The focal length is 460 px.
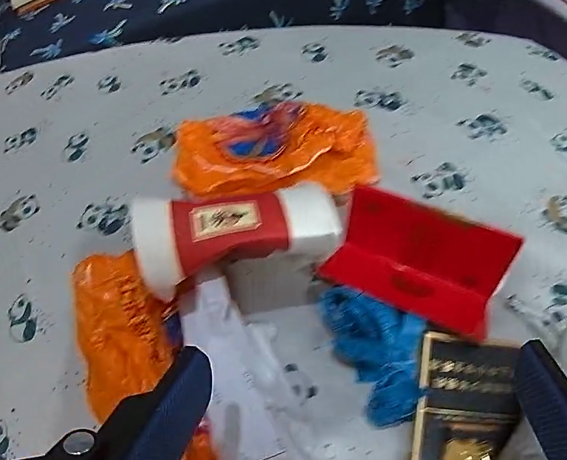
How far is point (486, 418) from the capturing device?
0.594 ft

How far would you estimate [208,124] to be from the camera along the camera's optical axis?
1.024 feet

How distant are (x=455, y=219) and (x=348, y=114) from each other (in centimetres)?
13.6

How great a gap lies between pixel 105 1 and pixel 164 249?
1.775 ft

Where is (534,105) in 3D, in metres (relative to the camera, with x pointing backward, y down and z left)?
(-0.330, -0.106, -0.208)

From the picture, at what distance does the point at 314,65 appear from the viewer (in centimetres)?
36.8

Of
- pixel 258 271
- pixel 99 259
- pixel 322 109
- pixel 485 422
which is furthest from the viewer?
pixel 322 109

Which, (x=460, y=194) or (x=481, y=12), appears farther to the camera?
(x=481, y=12)

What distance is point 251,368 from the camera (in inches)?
6.85

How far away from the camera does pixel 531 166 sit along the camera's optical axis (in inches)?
11.29

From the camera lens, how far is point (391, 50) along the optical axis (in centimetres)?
37.9

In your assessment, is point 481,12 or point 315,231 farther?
point 481,12

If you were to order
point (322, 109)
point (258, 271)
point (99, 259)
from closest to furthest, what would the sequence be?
point (99, 259) < point (258, 271) < point (322, 109)

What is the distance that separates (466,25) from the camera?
720 millimetres

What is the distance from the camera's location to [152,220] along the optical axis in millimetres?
183

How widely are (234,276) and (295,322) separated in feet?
0.14

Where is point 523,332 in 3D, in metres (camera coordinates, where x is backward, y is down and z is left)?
(-0.215, 0.057, -0.127)

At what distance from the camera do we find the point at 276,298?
0.24m

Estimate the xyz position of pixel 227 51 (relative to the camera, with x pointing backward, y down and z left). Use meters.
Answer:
(-0.392, -0.161, 0.055)

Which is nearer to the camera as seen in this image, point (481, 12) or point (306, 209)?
point (306, 209)

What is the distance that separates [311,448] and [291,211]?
109 millimetres

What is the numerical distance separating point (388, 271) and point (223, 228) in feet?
0.33

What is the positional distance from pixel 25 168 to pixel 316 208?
0.871 feet
